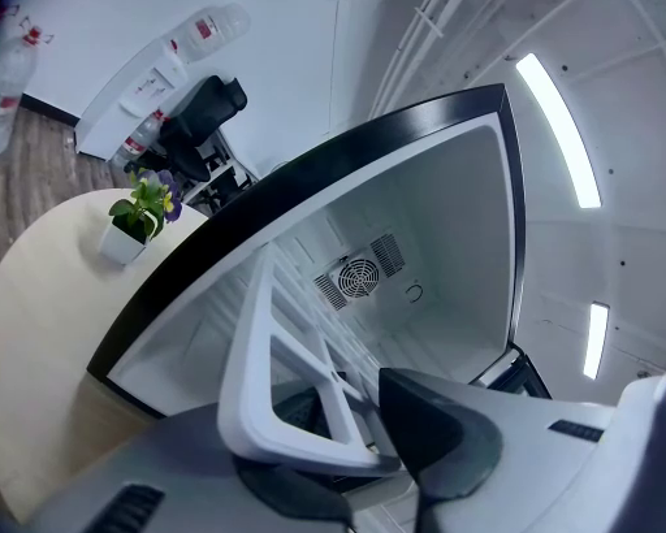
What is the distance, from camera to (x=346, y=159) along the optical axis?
103mm

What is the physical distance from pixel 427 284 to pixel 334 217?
26.5 cm

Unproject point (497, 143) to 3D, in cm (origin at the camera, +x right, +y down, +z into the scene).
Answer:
(13.0, -10.4, 11.4)

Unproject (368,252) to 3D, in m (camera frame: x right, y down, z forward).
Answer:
(0.066, -0.026, 0.361)

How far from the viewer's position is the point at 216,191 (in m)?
2.123

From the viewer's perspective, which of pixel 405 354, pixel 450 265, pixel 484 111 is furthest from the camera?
pixel 405 354

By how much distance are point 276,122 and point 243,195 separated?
299.1cm

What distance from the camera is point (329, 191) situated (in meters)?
0.110

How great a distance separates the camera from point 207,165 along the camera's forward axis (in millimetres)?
1806

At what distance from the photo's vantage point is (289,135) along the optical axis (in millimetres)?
2760

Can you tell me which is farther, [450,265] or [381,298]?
[381,298]

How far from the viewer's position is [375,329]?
437 mm

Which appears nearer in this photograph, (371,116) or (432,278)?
(432,278)

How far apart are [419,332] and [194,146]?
2.296 m

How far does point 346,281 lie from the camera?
0.363m

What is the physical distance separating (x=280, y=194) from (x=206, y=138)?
2.272 meters

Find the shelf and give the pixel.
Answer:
(250, 349)

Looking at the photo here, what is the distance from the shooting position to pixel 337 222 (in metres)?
0.328
